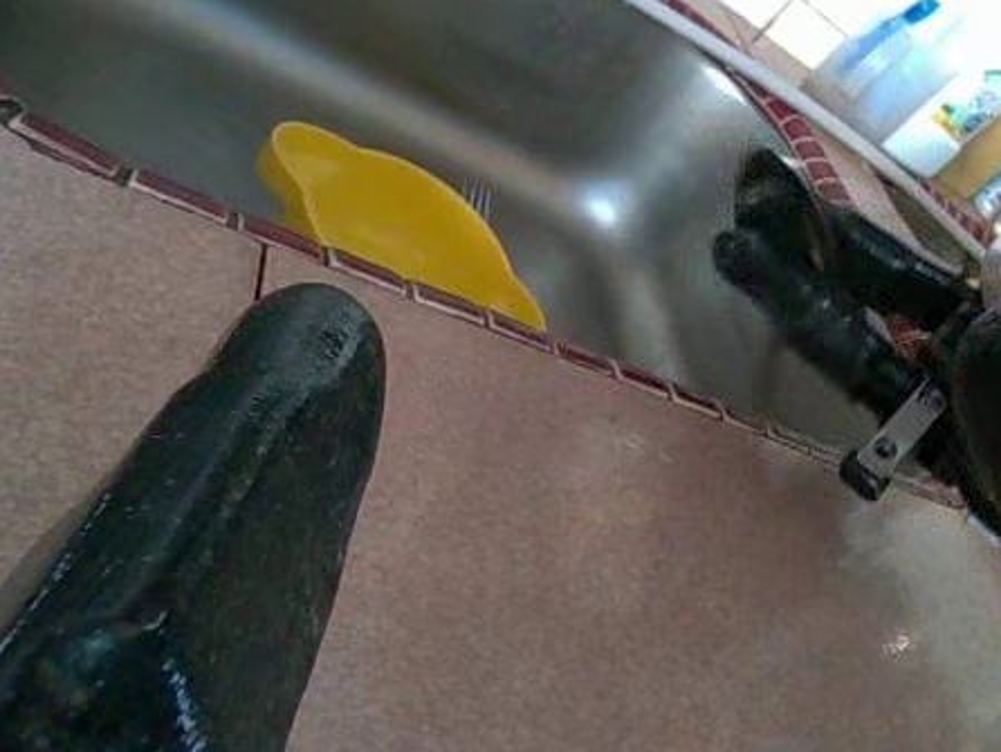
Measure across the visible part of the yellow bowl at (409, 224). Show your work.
Real size ≈ 12.1 cm
Endpoints: (258, 164), (510, 264)
Size in pixels = √((510 − 258)² + (264 − 164)²) = 271 px
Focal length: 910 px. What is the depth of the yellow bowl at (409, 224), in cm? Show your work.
Distance from the camera = focal length × real size / size in pixels = 910 × 12.1 / 271 = 40.6 cm
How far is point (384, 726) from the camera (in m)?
0.13
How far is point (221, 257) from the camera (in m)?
0.17
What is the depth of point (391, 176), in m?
0.41
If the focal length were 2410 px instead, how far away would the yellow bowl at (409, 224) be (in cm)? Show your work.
Distance from the camera = focal length × real size / size in pixels = 2410 × 12.1 / 271 = 107.6 cm
